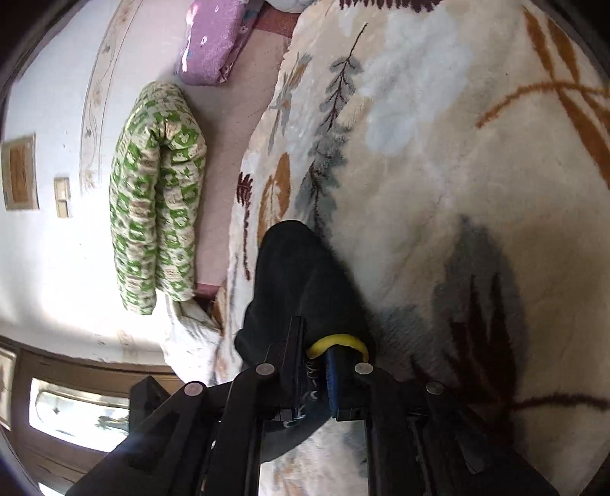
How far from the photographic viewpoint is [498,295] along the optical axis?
0.198ft

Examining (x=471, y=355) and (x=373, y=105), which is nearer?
(x=471, y=355)

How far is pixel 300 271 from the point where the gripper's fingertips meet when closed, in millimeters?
38

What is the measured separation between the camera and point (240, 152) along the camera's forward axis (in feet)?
1.35

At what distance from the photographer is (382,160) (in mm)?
116

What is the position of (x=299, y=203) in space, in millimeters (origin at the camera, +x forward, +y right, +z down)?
(209, -11, -53)

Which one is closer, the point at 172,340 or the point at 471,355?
the point at 471,355

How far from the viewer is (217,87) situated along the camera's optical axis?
0.32 m

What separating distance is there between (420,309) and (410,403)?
42 millimetres

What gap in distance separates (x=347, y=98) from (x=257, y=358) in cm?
22.3

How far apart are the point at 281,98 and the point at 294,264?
0.29 metres

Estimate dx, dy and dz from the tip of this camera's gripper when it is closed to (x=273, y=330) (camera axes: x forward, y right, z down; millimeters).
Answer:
(41, -29, 14)

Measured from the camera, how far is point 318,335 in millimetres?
108

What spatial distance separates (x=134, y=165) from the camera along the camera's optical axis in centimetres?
27.2

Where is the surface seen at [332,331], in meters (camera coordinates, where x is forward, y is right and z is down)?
(0.106, 0.010, 0.032)

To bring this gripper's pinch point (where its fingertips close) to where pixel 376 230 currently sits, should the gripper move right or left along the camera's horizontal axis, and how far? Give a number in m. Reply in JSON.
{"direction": "right", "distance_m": 0.033}

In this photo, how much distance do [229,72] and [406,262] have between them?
17.58 inches

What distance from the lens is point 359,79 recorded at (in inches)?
5.12

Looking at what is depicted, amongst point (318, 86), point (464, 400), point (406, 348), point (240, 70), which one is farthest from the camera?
point (240, 70)

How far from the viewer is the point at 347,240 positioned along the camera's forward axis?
0.472ft

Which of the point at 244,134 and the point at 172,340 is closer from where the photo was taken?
the point at 244,134

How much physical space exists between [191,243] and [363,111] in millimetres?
457

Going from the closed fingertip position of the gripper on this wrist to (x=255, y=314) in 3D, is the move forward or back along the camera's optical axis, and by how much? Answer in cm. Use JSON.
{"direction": "forward", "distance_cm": 5.2}

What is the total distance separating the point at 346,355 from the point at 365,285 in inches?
1.80

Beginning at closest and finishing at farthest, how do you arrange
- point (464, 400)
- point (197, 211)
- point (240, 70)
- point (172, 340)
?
point (464, 400), point (240, 70), point (197, 211), point (172, 340)

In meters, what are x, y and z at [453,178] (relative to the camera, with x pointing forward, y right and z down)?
(0.077, 0.057, -0.034)

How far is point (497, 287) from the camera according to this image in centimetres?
6.1
